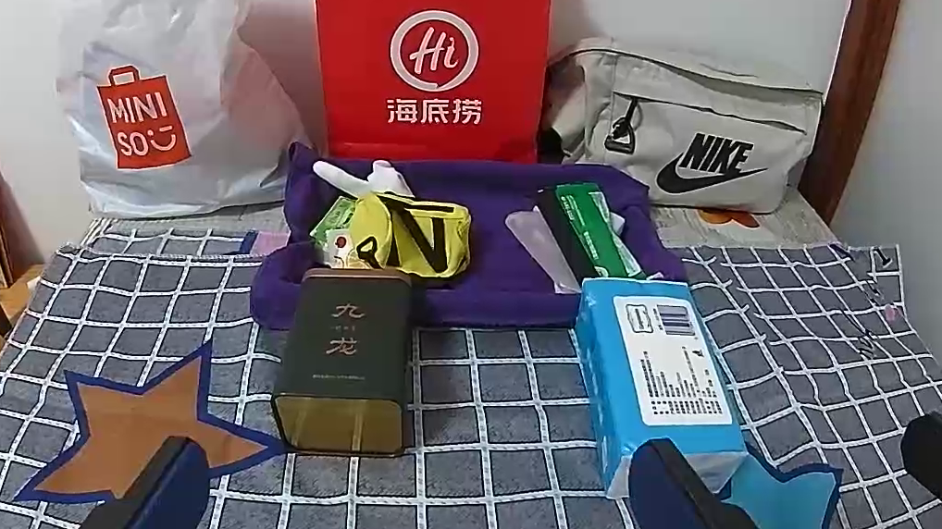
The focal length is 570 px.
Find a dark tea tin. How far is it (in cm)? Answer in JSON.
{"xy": [342, 359], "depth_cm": 34.3}
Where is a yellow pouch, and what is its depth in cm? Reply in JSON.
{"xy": [418, 239], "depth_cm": 47.9}
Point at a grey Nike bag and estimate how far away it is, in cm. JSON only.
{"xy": [688, 136], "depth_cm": 55.1}
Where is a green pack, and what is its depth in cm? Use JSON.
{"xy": [590, 234], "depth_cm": 49.4}
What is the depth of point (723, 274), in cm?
51.2
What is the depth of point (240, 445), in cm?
36.2
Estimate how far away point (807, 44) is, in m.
0.610
